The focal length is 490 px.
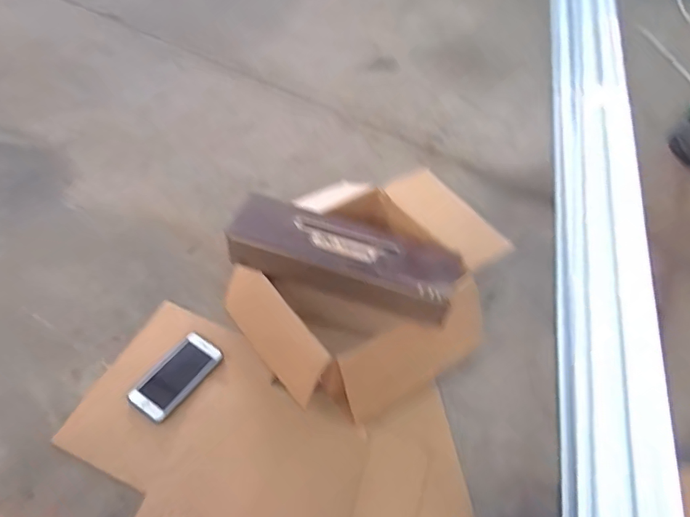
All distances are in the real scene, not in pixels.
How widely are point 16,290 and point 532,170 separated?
4.082 ft

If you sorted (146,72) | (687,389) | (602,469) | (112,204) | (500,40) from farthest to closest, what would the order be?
(500,40)
(146,72)
(112,204)
(687,389)
(602,469)

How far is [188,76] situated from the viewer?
4.511ft

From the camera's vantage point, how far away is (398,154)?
132.6 cm

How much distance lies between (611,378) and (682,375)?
35.6cm

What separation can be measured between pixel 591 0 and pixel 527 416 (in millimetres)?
1401

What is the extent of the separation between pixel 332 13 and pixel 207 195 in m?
1.037

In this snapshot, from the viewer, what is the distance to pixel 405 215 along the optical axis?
98.4cm

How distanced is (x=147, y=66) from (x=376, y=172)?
2.450ft

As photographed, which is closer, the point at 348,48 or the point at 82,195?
the point at 82,195

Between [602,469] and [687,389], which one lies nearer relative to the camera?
[602,469]

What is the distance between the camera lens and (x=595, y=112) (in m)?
1.231

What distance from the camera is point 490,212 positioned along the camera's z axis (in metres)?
1.247

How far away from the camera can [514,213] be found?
124.8 cm

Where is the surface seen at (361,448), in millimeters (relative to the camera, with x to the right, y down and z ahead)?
(27, 310, 796)

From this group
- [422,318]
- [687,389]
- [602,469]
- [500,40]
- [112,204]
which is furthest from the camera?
[500,40]

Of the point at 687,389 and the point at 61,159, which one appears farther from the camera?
the point at 61,159

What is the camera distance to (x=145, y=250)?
1028 millimetres

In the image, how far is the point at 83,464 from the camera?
2.551ft

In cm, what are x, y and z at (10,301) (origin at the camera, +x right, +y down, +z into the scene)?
(-64.7, 8.3, 94.7)

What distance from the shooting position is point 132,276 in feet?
3.271

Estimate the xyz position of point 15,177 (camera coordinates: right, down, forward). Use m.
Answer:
(-0.765, -0.188, 1.137)

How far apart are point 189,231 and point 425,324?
54.9cm
